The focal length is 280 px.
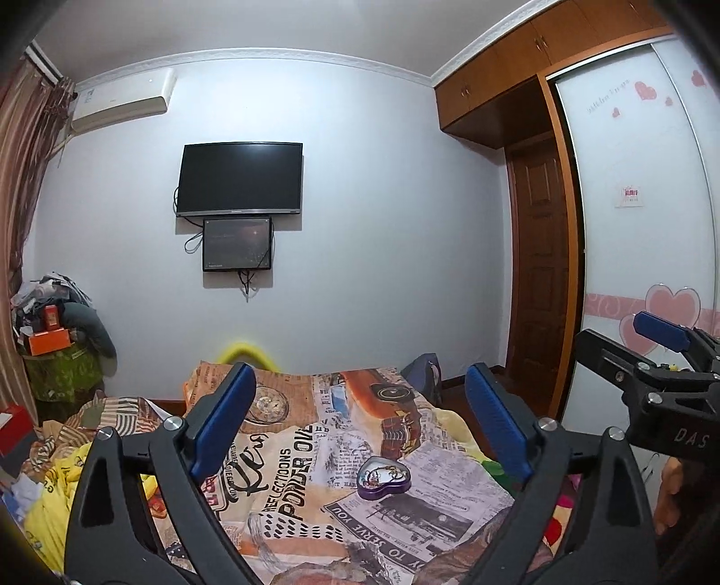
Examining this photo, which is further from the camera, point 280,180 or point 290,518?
point 280,180

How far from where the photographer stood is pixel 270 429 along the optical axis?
624mm

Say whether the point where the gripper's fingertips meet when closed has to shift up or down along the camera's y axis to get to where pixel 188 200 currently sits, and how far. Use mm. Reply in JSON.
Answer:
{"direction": "up", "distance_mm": 534}

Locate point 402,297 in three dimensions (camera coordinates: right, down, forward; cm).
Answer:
(27.4, 4.4, 183.0)

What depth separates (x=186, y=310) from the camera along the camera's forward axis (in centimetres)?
136.8

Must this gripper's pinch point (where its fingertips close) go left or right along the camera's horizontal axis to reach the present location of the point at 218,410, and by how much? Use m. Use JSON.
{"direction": "left", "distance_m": 0.053}

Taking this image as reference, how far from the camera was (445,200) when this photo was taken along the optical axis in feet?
6.23

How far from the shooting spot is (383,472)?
0.45 meters

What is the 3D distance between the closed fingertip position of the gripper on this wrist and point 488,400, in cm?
6.2

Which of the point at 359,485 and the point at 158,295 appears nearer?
the point at 359,485

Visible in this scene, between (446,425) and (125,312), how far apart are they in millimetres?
1760

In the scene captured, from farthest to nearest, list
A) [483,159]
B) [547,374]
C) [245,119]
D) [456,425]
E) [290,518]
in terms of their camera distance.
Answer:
[483,159]
[547,374]
[245,119]
[456,425]
[290,518]

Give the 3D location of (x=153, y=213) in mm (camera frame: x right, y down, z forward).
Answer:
(-1221, -451, 1244)

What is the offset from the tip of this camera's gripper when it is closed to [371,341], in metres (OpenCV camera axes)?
(0.065, 0.297, 1.643)

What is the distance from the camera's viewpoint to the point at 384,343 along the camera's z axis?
1.81 meters

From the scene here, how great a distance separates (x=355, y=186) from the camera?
166.2cm

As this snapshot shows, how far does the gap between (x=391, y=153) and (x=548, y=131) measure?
1.27 m

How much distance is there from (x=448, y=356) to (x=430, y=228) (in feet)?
3.20

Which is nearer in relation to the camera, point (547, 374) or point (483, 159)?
point (547, 374)

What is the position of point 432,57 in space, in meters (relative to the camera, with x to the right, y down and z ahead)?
(0.536, -1.755, 1.474)

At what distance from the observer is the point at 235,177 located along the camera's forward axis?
134.1 cm

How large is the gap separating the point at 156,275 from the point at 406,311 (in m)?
1.61

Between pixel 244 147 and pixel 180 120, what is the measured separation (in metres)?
0.55

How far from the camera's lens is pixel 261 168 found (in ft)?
4.56

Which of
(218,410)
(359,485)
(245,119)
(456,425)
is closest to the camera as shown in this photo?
(218,410)

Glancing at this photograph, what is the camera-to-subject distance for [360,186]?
5.485 ft

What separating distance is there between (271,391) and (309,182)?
124.3cm
